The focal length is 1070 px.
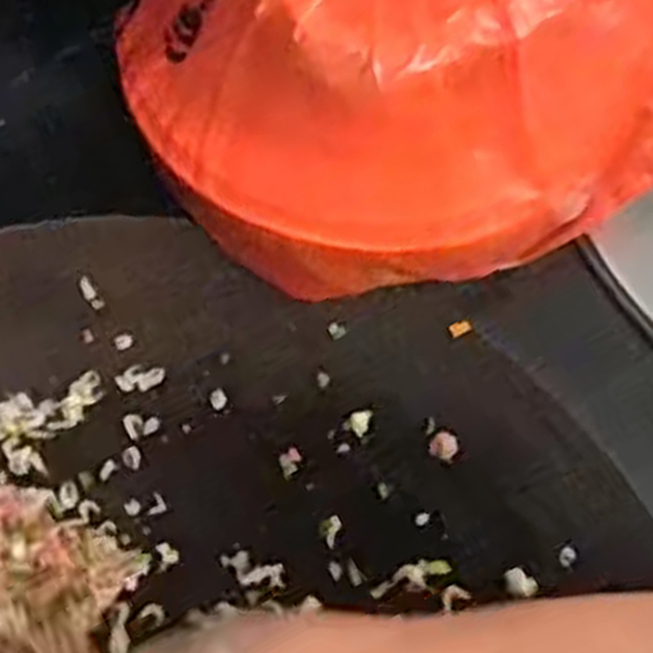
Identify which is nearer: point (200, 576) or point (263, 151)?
point (263, 151)

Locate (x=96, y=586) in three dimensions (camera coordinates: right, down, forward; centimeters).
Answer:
(-12.8, 14.4, 58.7)

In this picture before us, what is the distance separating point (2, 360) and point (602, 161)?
1.072ft

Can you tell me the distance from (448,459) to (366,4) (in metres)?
0.238

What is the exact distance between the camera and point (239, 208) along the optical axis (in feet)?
1.664

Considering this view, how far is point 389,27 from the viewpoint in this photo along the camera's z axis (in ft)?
1.416

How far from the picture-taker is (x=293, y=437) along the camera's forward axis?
1.931ft

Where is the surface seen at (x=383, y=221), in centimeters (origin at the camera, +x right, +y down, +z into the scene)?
(2.5, -4.9, 49.7)

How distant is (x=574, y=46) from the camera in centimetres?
45.5

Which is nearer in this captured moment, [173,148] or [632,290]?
[173,148]

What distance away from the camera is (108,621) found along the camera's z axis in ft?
1.968

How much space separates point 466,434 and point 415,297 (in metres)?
0.075

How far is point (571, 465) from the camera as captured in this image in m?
0.529

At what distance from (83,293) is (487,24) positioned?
261mm

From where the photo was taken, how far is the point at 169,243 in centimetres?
56.4

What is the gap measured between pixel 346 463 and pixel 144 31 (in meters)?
0.250

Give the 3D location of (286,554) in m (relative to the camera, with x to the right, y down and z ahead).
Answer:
(-0.023, 0.127, 0.599)

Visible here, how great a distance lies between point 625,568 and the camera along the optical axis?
0.519 m

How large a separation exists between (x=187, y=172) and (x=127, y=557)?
230 millimetres

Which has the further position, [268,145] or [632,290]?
[632,290]

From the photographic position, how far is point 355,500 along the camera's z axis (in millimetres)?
585
